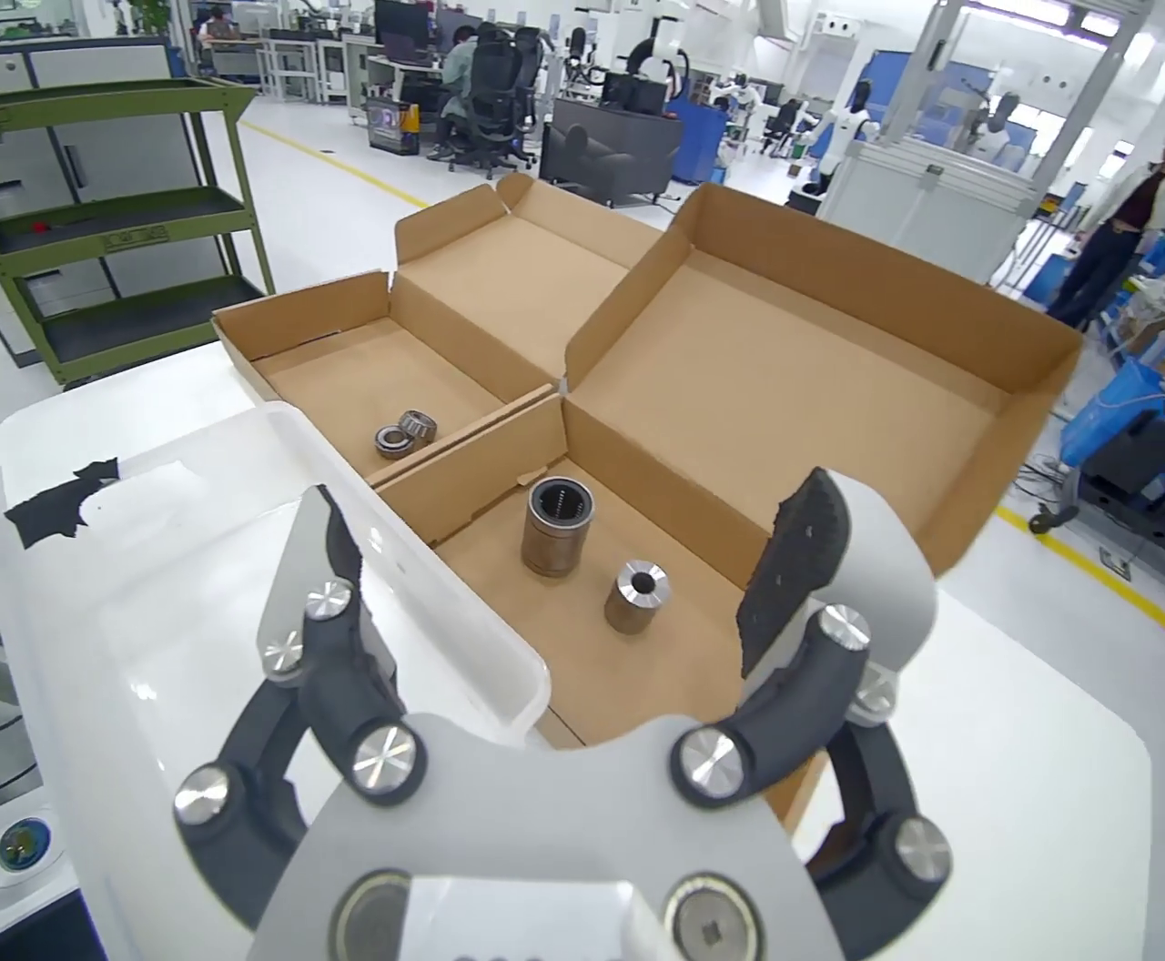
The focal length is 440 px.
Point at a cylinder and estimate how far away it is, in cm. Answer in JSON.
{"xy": [552, 555], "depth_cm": 33.8}
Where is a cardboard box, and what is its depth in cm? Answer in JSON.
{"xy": [511, 268], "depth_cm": 56.4}
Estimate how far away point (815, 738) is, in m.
0.061
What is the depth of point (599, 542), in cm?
38.8
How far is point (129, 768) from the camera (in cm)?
23.5
